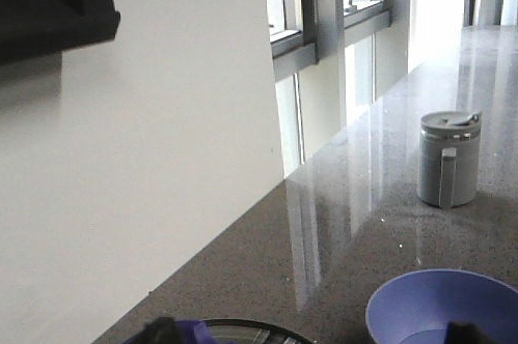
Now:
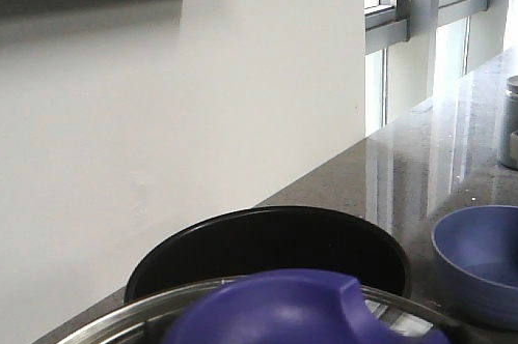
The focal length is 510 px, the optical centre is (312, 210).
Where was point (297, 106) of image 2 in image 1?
[208, 162]
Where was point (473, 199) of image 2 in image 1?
[401, 246]
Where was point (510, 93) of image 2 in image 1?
[425, 133]
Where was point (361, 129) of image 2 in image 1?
[280, 169]
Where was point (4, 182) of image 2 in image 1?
out of view
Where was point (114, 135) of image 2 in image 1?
out of view
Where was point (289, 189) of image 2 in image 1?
[207, 251]
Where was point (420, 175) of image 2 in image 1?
[344, 221]
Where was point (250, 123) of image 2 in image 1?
[157, 191]
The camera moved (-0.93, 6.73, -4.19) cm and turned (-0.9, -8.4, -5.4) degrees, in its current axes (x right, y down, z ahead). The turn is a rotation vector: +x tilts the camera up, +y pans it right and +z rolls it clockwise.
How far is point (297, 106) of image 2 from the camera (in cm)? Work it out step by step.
Match in image 1: (208, 162)
Lens distortion: small
Without the rotation = (208, 162) rotated by (0.9, 8.4, 5.4) degrees = (289, 149)
Parallax in y = 149 - 106 = 43 px
Pixels from centre = 149 - 210 = -61 px
Depth = (focal length * move down - pixels from centre * move ahead) / parallax = (510 * 6.73 - (-61) * (-4.19)) / 43 = (3432.3 - 255.59) / 43 = 3176.71 / 43 = 73.9 cm
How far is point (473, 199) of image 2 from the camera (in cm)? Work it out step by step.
Match in image 1: (401, 246)
Lens distortion: small
Without the rotation = (401, 246) rotated by (0.9, 8.4, 5.4) degrees = (477, 251)
Parallax in y = 251 - 199 = 52 px
Pixels from centre = 251 - 210 = 41 px
Depth = (focal length * move down - pixels from centre * move ahead) / parallax = (510 * 6.73 - 41 * (-4.19)) / 52 = (3432.3 - (-171.79)) / 52 = 3604.09 / 52 = 69.3 cm
